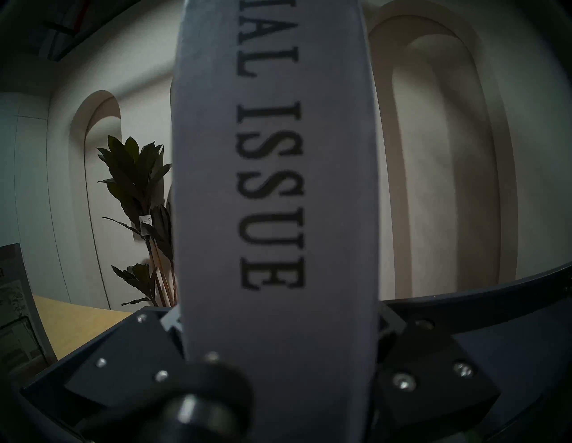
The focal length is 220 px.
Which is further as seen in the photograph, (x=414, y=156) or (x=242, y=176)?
(x=414, y=156)

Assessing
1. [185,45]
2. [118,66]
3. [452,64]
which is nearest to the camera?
[185,45]

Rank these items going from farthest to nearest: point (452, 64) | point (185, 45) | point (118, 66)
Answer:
1. point (118, 66)
2. point (452, 64)
3. point (185, 45)

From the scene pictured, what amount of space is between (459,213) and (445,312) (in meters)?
1.399

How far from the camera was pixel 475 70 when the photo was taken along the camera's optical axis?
1109 mm

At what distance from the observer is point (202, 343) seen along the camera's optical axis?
0.176 feet

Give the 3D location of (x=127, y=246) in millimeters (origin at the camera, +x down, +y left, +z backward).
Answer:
(220, 1392, -1816)

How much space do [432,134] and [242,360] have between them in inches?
63.90

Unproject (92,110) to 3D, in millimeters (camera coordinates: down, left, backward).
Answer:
(-1078, 1853, -1737)

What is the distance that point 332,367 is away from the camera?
0.173 ft

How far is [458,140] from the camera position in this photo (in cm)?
120.5

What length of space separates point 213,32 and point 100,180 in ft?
8.150

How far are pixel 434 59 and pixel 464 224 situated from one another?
1.106 meters

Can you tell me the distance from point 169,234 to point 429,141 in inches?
70.06

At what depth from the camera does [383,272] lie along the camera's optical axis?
120.1 cm

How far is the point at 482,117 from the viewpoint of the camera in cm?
114.5

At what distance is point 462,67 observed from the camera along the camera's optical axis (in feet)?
3.718

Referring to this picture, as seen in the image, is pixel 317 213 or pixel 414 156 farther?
pixel 414 156

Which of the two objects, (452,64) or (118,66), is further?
(118,66)

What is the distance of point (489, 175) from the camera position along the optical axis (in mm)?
1176

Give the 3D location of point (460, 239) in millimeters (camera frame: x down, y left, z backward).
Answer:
(116, -1137, -1260)

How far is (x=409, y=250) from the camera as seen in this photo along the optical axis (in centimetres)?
133.8

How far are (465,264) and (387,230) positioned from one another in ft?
2.168
